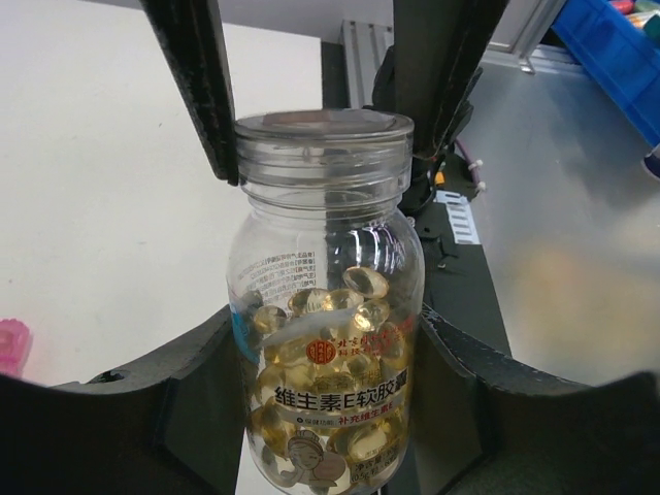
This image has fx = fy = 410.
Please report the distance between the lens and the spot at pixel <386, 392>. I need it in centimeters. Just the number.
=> 10.0
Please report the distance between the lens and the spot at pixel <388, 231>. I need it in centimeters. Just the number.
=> 9.5
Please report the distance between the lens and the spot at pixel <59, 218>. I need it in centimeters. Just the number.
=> 34.1
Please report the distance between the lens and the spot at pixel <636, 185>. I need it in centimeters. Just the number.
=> 53.6
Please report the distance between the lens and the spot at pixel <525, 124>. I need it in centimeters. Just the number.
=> 56.3
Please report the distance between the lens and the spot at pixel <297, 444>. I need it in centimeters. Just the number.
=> 10.4
